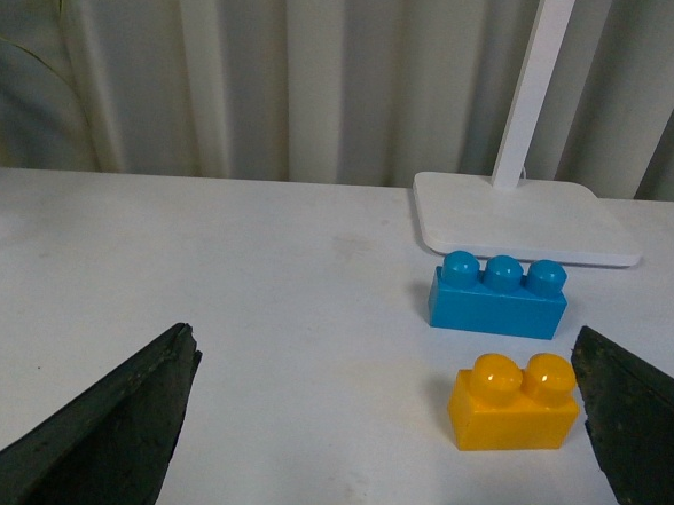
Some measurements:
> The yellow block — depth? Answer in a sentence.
From the look of it, the yellow block is 10.0 in from the camera.
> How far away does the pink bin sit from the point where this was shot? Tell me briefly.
There isn't a pink bin in this view.
